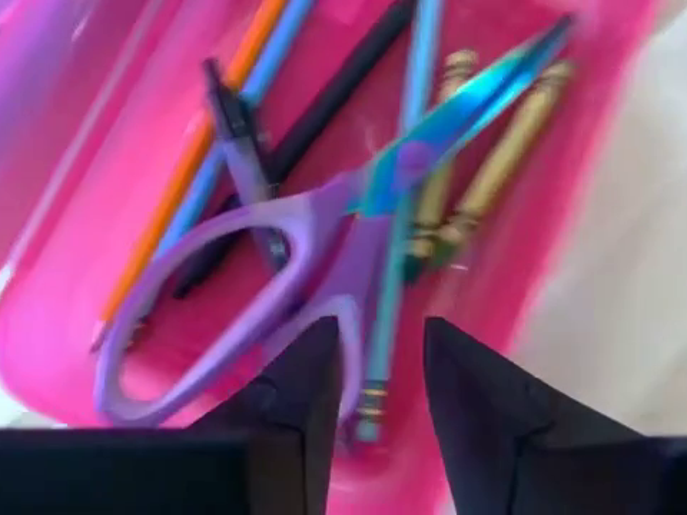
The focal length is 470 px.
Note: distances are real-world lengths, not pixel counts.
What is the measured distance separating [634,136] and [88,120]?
0.207 m

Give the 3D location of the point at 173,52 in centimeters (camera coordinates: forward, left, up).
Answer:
(17.7, 6.5, 7.9)

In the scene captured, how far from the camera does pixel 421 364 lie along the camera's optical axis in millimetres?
164

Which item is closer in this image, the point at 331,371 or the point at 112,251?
the point at 331,371

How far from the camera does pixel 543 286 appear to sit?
6.59 inches

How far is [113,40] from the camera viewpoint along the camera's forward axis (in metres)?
0.175

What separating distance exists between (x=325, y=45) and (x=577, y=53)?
0.096 meters

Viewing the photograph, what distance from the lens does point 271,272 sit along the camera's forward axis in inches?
6.45

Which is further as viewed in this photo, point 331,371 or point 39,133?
point 39,133

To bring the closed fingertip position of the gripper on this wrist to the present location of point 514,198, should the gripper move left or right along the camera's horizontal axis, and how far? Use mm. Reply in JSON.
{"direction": "right", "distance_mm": 53}

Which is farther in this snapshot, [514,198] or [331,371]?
[514,198]

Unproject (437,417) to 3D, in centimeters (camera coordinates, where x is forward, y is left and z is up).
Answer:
(9.3, -1.9, -3.2)

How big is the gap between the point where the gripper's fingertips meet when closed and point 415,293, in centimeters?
6.0

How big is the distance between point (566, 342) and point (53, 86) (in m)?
0.207

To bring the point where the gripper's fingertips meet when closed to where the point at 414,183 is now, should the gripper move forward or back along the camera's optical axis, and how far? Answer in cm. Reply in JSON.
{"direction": "forward", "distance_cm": 4.5}

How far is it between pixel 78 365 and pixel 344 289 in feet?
0.328

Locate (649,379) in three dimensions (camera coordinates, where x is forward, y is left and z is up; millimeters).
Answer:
(162, -109, -44)

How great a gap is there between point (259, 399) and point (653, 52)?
0.200m

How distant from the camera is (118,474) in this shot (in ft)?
0.115

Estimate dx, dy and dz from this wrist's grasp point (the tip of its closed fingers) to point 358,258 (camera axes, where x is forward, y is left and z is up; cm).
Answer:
(4.5, 0.6, 2.0)

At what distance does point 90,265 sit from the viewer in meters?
0.169

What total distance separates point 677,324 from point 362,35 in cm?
15.8

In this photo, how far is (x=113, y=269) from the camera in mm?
168

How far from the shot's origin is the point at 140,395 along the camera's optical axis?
0.538ft

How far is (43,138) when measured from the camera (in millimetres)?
170
